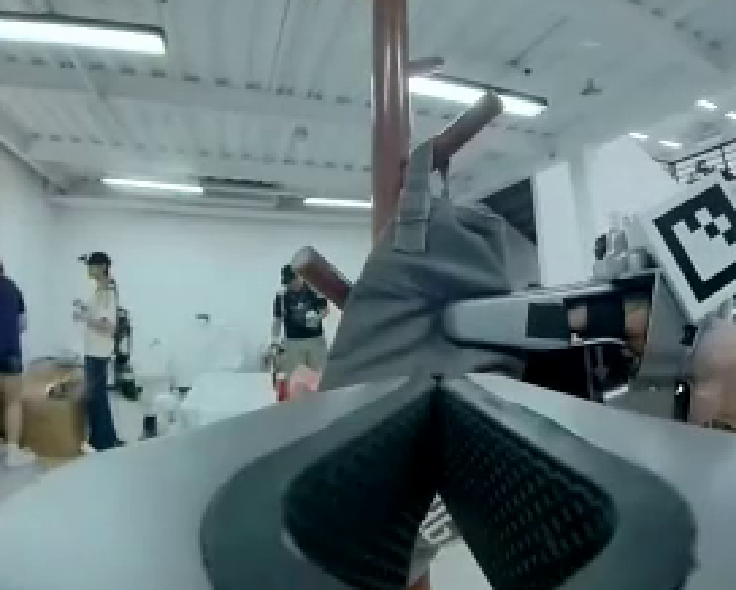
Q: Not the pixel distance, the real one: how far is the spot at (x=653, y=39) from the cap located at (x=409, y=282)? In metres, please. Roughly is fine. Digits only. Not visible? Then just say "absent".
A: 2.7
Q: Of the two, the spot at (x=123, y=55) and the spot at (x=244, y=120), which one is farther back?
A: spot at (x=244, y=120)
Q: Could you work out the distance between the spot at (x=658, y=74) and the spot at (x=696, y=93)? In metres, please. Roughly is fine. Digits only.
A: 0.3
